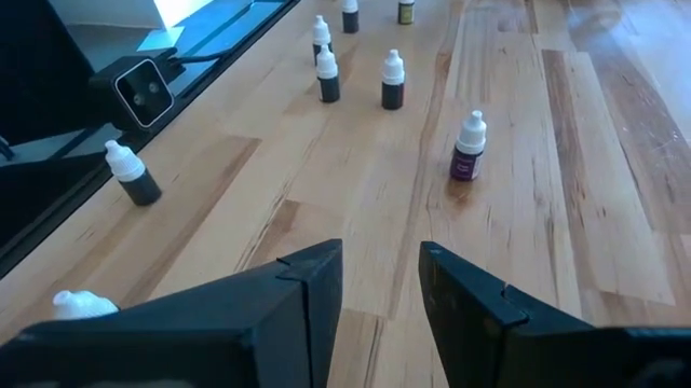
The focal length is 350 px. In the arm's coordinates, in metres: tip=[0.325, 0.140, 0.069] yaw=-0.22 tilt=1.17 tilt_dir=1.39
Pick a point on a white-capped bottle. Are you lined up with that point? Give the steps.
White-capped bottle: at (320, 30)
Where the gripper would land, going straight down: (391, 359)
Error right in the picture ≈ -0.047 m
Error up in the picture ≈ 0.288 m
Picture right, in the arm's axes = (cos(yaw), sin(yaw)) = (cos(-0.22), sin(-0.22)) = (0.976, -0.218)
Picture up, in the arm's axes = (-sin(yaw), cos(yaw)) = (0.218, 0.976)
Move = error right × picture right + error up × picture up = -0.047 × (0.976, -0.218) + 0.288 × (0.218, 0.976) = (0.017, 0.291) m
Target = tip + move = (0.325, 0.140) + (0.017, 0.291) = (0.342, 0.431) m
Length of the move = √(0.017² + 0.291²) = 0.291 m
Lined up (within 0.02 m)? 0.291 ≥ 0.02, so no
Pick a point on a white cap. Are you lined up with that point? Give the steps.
White cap: at (78, 305)
Where the gripper would land, going straight down: (391, 359)
Error right in the picture ≈ -0.125 m
Error up in the picture ≈ 0.004 m
Picture right, in the arm's axes = (cos(yaw), sin(yaw)) = (cos(-0.22), sin(-0.22)) = (0.976, -0.218)
Picture up, in the arm's axes = (-sin(yaw), cos(yaw)) = (0.218, 0.976)
Move = error right × picture right + error up × picture up = -0.125 × (0.976, -0.218) + 0.004 × (0.218, 0.976) = (-0.121, 0.031) m
Target = tip + move = (0.325, 0.140) + (-0.121, 0.031) = (0.204, 0.171) m
Length of the move = √((-0.121)² + 0.031²) = 0.125 m
Lined up (within 0.02 m)? 0.125 ≥ 0.02, so no
